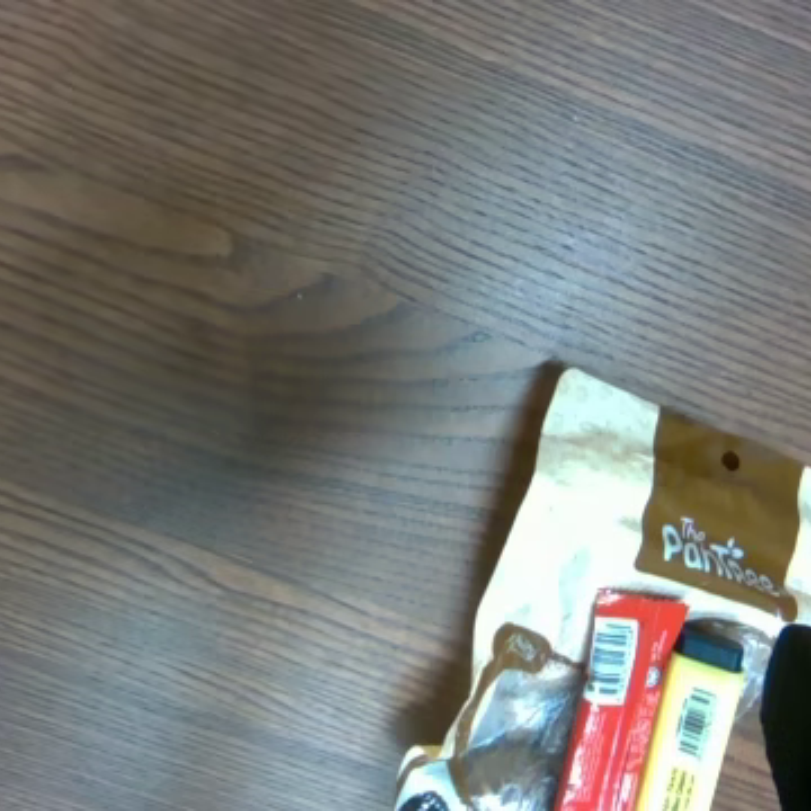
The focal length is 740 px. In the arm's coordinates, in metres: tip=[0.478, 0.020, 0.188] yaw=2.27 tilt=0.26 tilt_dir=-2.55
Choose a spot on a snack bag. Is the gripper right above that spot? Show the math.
Snack bag: pixel (672, 510)
Spot straight below the gripper: (346, 398)
Error right in the image ~ 0.116 m
Error up in the image ~ -0.034 m
Image right, in the arm's axes = (cos(yaw), sin(yaw)) = (cos(2.27), sin(2.27)) = (-0.644, 0.765)
Image up, in the arm's axes = (-sin(yaw), cos(yaw)) = (-0.765, -0.644)
Move = error right * image right + error up * image up = 0.116 * (-0.644, 0.765) + (-0.034) * (-0.765, -0.644) = (-0.049, 0.111) m
Target = tip + move = (0.478, 0.020) + (-0.049, 0.111) = (0.429, 0.131) m
Length of the move = sqrt((-0.049)**2 + 0.111**2) = 0.121 m
Lined up (within 0.02 m)? 0.121 >= 0.02, so no
